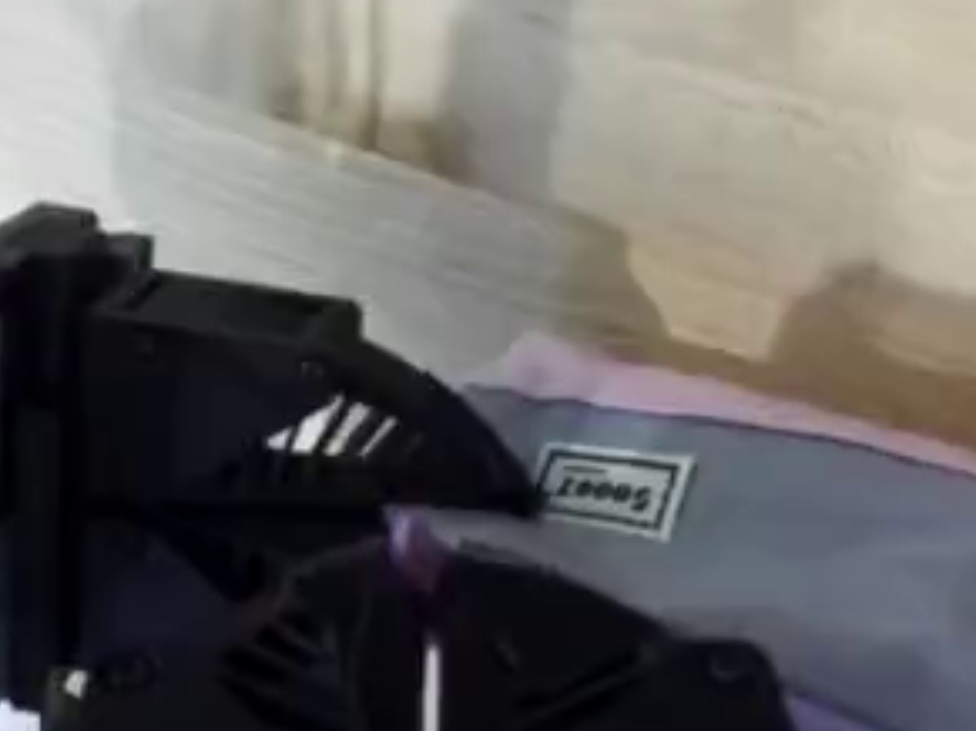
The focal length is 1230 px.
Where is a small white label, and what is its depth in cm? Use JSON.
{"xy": [615, 491], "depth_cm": 27.2}
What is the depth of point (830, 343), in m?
0.29
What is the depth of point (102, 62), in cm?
41.3
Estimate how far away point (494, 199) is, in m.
0.34
